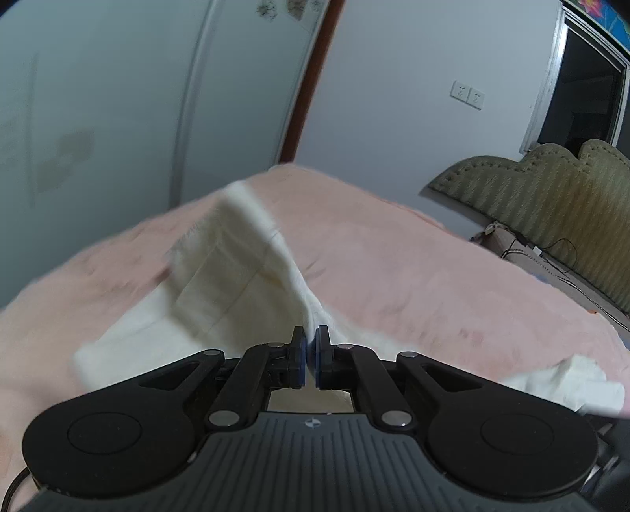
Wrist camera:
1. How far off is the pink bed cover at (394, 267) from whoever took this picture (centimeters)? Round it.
Around 44 cm.
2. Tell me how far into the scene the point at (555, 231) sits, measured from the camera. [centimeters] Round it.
I'd estimate 112 cm.
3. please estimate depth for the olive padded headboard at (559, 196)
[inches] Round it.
The depth is 41 in.
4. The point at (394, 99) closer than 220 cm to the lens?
yes
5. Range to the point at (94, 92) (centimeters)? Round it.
It's about 40 cm away.
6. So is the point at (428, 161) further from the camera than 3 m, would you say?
no
